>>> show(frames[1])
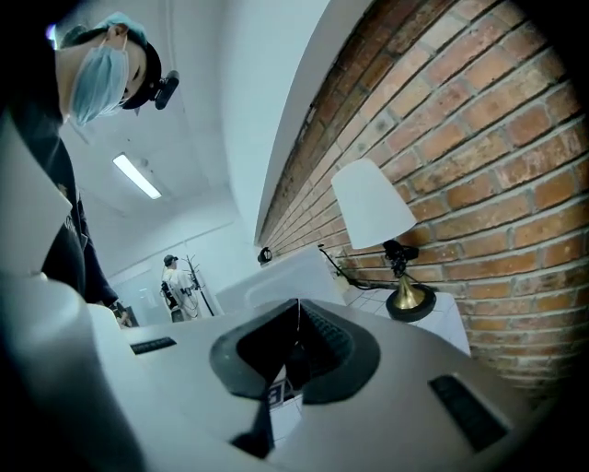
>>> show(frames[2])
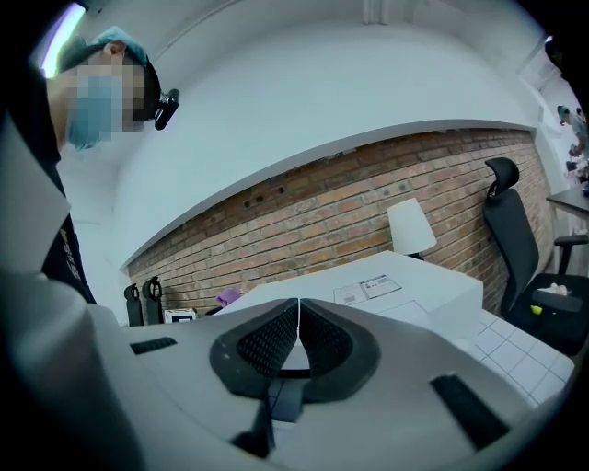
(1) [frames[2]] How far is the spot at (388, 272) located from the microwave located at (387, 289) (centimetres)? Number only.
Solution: 6.6
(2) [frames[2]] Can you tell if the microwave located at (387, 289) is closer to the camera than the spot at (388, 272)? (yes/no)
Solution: yes
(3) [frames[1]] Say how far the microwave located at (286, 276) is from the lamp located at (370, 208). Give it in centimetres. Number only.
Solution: 25.2
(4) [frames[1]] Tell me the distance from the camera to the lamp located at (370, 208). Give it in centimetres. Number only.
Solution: 25.1
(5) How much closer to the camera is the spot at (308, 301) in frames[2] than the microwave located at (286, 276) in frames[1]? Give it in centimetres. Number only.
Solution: 25.0
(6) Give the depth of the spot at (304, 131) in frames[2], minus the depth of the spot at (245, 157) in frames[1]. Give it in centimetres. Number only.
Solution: -47.7
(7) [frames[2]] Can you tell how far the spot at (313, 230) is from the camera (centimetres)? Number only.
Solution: 61.1
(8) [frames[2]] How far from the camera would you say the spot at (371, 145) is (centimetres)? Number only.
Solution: 55.4
